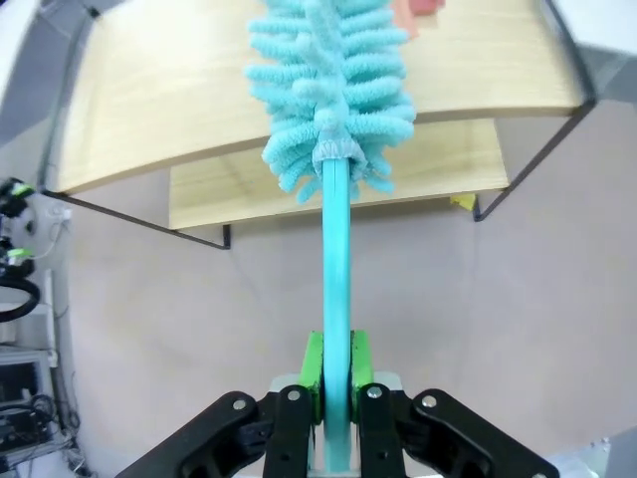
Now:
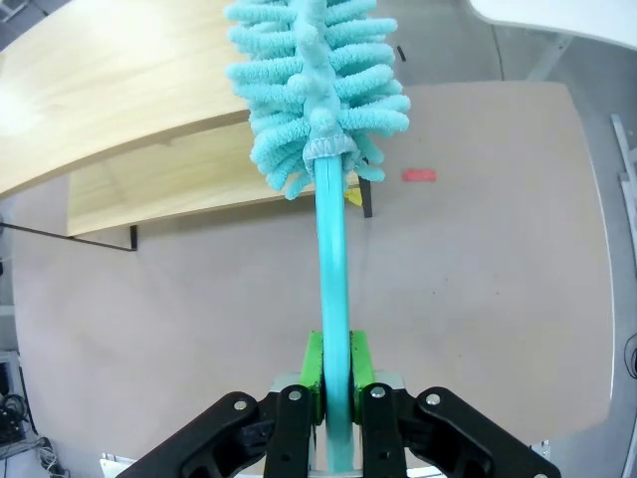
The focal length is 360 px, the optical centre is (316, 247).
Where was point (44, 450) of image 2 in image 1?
[71, 452]
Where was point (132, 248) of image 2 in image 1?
[225, 246]
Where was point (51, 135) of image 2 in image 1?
[232, 103]
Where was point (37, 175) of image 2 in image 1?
[214, 148]
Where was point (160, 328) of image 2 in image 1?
[257, 331]
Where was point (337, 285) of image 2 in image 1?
moved
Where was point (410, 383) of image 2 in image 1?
[511, 381]
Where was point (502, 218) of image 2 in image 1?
[590, 225]
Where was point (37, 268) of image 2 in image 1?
[102, 265]
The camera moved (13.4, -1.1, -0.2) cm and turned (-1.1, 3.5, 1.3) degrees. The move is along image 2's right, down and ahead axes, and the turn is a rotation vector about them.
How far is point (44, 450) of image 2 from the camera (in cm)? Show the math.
Match in image 1: (71, 452)
Lens distortion: too large to triangulate
Depth by eye: about 146.8 cm
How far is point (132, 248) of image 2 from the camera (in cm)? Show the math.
Match in image 1: (225, 246)
Lens distortion: too large to triangulate
Depth by eye: about 56.8 cm
